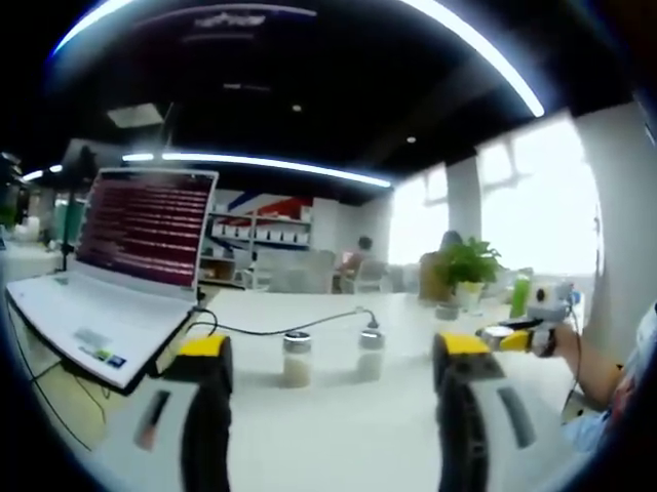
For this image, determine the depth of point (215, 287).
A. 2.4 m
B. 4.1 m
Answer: B
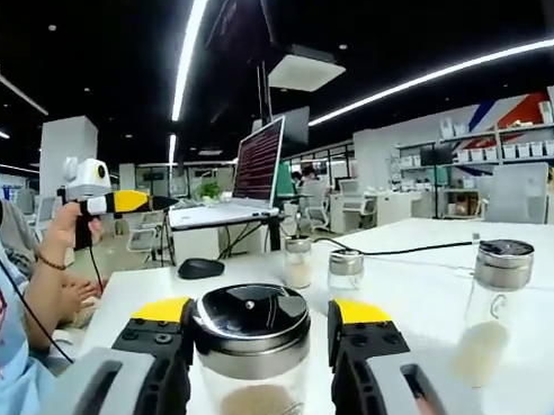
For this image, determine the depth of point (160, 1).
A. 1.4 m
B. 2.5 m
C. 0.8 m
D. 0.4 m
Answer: A
